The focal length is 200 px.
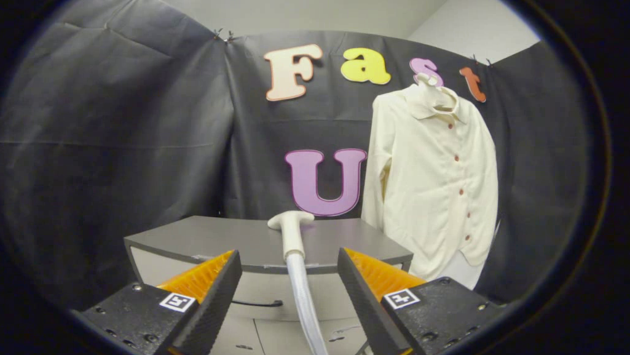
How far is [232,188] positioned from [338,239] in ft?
1.59

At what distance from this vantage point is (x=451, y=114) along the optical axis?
0.44 meters

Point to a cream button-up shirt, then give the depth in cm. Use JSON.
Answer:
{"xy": [430, 185], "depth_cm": 41.9}

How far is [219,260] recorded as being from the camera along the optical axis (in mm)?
127

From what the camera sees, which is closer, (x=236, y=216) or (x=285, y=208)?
(x=236, y=216)

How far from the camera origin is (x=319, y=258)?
11.22 inches

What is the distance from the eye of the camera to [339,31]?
792 millimetres

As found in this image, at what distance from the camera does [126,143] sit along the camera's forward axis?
342 mm

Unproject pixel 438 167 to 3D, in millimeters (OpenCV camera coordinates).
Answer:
(303, -24, 426)

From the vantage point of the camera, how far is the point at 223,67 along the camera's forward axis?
71.3 centimetres

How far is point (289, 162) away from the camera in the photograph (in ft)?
2.53

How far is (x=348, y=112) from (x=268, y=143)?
35.1cm

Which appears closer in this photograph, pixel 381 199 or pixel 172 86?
pixel 381 199

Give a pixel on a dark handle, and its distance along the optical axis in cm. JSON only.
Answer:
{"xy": [259, 304], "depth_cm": 24.5}

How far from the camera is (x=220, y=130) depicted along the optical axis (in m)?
0.64

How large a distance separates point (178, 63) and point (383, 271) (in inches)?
32.38

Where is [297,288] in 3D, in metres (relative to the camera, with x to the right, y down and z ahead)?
(-0.016, 0.152, 0.204)

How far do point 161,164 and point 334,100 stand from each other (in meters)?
0.68
